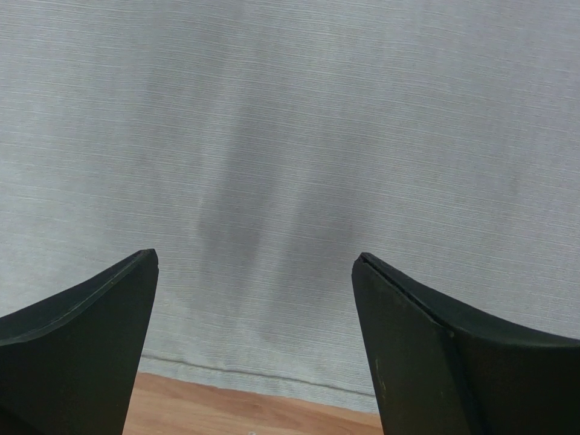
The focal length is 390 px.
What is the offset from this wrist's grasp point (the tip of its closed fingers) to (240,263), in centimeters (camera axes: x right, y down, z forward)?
(-1.0, 0.6, 4.3)

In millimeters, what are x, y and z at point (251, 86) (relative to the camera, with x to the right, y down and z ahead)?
(-19, -62, 181)

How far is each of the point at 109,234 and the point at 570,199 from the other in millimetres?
221

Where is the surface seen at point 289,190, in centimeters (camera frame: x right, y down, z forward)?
(-0.1, -1.3, 18.8)

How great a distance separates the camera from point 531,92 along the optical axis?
0.185 metres

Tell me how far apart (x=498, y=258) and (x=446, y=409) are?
0.447 ft

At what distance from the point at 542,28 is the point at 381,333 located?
0.159m

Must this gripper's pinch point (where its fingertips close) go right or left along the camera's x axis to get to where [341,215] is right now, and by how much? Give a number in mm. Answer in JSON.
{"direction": "right", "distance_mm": 38}

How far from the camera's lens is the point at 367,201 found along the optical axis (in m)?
0.190

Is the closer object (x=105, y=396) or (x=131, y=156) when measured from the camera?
(x=105, y=396)

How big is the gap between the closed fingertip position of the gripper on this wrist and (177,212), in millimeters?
59

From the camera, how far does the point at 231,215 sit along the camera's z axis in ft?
0.619

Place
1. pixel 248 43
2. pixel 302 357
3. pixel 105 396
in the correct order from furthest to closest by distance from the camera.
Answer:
1. pixel 302 357
2. pixel 248 43
3. pixel 105 396

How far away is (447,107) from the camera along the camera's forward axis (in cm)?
18.5

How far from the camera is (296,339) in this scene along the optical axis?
0.649ft

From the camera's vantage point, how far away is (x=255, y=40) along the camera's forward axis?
17.8 cm

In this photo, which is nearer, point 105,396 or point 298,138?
point 105,396

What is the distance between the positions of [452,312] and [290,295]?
0.368ft

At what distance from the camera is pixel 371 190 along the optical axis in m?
0.189

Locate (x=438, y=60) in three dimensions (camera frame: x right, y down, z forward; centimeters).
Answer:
(6.7, -7.1, 18.2)

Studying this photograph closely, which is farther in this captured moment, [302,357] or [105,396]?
[302,357]

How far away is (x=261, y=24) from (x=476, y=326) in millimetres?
155

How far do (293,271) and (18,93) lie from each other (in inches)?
6.34

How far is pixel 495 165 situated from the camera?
7.44 inches

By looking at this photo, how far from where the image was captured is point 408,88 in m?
0.183

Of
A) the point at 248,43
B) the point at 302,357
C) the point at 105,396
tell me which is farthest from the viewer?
the point at 302,357

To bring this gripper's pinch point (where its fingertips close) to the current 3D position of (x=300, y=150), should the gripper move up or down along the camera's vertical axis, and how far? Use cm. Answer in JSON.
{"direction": "up", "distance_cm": 4.8}
